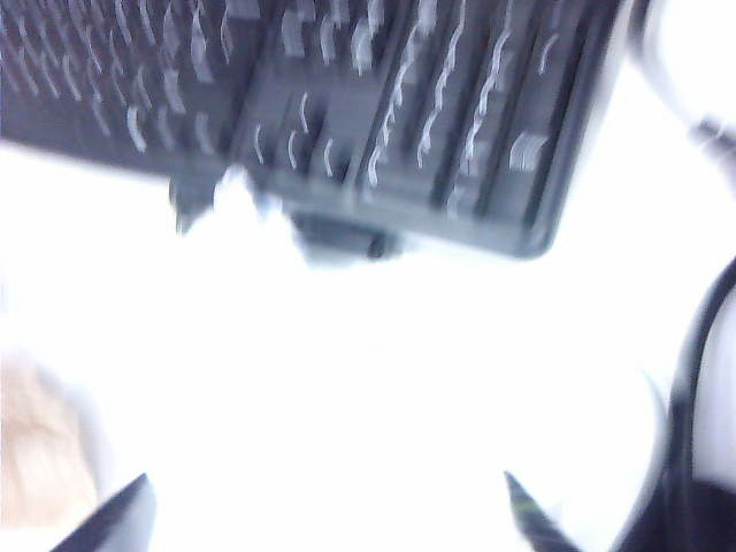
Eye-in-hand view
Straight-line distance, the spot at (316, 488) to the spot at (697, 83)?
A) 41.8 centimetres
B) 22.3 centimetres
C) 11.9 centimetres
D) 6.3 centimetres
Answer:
B)
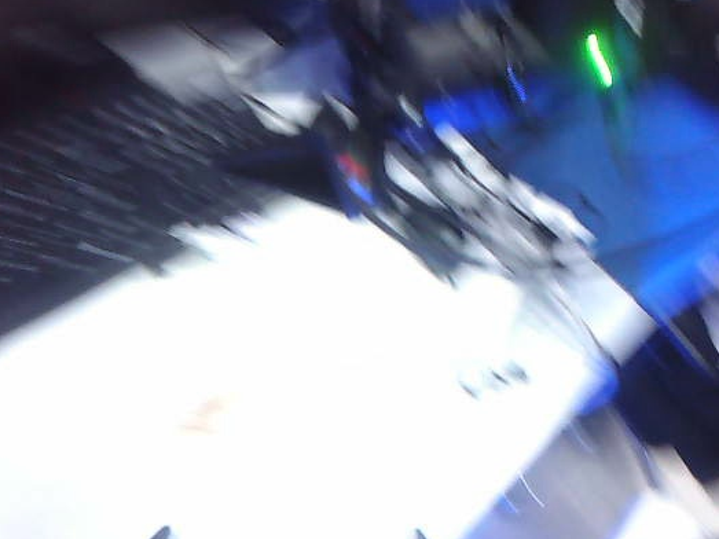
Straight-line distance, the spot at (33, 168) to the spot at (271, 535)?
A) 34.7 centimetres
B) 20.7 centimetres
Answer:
A)
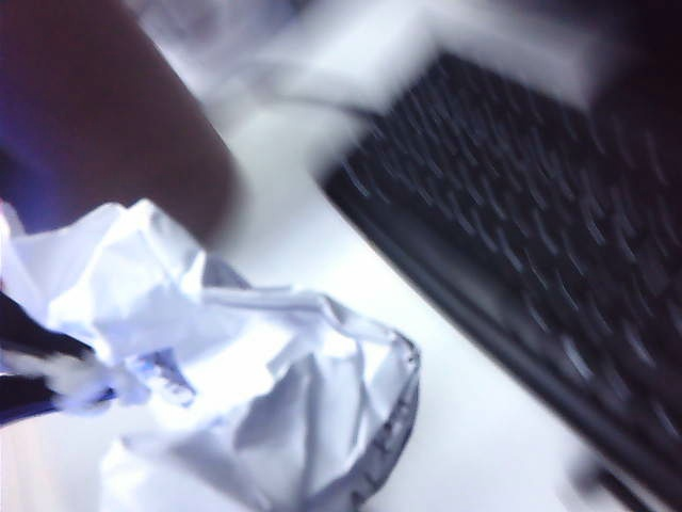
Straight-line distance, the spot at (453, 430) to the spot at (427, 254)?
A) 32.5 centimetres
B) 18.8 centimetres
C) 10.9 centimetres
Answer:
C)
